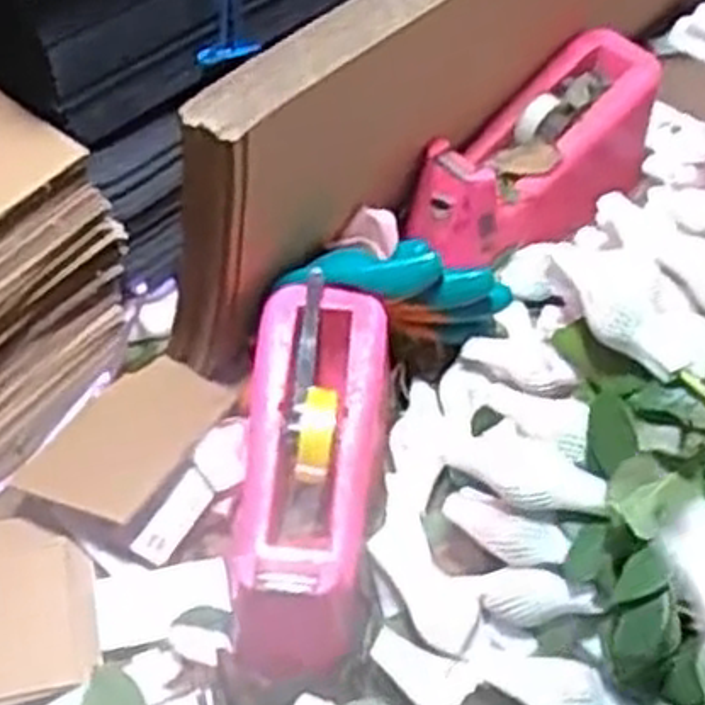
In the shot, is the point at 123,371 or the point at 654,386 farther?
the point at 123,371

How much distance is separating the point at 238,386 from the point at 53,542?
139 millimetres

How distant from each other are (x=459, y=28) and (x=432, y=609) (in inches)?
12.30

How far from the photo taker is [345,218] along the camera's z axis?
66.2 cm

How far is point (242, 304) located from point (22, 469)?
16.2cm

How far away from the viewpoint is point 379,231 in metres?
0.664

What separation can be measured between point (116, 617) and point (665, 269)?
0.337 m

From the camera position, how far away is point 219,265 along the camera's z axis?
59.4 centimetres

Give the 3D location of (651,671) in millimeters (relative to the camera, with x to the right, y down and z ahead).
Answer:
(139, 149, 532)

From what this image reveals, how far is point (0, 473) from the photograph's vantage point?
65.9 cm

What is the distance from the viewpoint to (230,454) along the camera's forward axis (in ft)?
2.188

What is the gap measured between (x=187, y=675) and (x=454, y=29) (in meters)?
0.368

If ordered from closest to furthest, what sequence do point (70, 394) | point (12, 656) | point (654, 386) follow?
point (654, 386) < point (12, 656) < point (70, 394)

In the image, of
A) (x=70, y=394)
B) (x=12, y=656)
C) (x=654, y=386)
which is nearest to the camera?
(x=654, y=386)

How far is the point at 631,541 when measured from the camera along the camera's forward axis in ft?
1.703

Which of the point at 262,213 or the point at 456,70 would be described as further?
the point at 456,70

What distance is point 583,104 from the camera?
74.0 cm

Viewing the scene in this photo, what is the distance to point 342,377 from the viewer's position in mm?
598

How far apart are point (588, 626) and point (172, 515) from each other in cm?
23.6

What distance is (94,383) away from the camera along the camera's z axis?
691mm

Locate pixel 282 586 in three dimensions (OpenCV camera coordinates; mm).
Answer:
(-32, 107, 518)

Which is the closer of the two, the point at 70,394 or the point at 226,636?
the point at 226,636

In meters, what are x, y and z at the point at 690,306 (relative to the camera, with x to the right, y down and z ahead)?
(0.171, -0.023, 0.576)
